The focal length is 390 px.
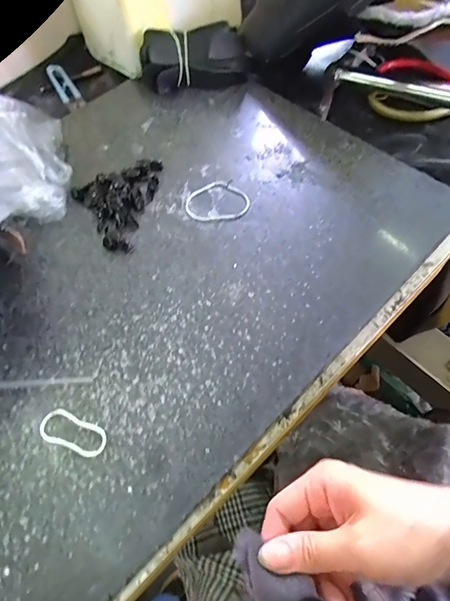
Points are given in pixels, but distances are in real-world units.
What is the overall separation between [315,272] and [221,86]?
27.5 centimetres

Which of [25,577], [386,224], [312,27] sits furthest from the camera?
[312,27]

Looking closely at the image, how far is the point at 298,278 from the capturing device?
331 millimetres

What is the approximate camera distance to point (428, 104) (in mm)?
416

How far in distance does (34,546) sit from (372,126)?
496mm

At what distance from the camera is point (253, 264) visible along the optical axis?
1.112 feet

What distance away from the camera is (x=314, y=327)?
0.309m

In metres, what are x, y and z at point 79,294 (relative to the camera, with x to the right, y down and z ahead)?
(-0.124, -0.005, 0.335)

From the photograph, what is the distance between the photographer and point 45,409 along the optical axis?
0.287 metres

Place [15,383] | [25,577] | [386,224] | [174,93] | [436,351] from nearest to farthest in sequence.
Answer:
[25,577]
[15,383]
[386,224]
[174,93]
[436,351]

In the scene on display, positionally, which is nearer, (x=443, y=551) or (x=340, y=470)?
(x=443, y=551)

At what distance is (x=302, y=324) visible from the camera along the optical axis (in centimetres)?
31.0

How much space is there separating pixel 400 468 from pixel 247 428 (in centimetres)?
18.8

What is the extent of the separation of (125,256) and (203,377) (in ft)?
0.443

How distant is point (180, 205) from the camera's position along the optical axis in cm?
37.7

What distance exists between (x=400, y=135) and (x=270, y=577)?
1.407ft

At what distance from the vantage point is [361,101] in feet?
1.522

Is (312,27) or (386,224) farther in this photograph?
(312,27)

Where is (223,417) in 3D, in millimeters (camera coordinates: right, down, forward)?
(-1, 83, 278)

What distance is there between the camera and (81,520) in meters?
0.252

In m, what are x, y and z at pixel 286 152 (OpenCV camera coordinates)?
(0.063, -0.152, 0.403)

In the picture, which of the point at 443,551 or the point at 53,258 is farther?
the point at 53,258

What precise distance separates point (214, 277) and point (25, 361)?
165 mm
